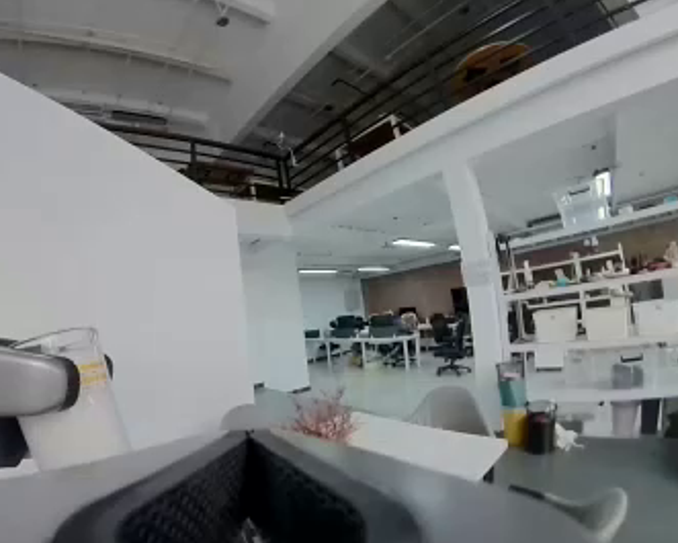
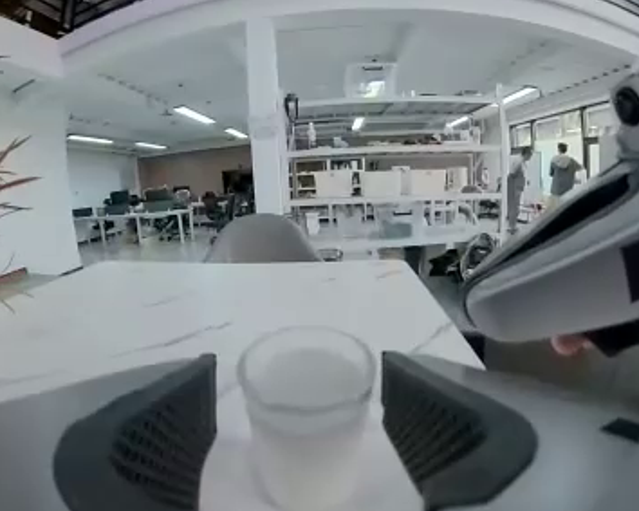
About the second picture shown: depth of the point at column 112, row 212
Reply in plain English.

Its depth is about 4.10 m.

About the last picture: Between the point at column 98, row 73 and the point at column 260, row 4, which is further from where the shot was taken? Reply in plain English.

I think the point at column 98, row 73.

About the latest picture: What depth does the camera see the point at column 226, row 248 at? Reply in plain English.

Approximately 0.87 m.

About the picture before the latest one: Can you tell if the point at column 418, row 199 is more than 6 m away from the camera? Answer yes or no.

No.

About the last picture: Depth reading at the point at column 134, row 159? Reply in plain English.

Roughly 4.32 m.

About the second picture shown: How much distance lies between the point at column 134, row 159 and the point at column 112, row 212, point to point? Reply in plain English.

1.11 m

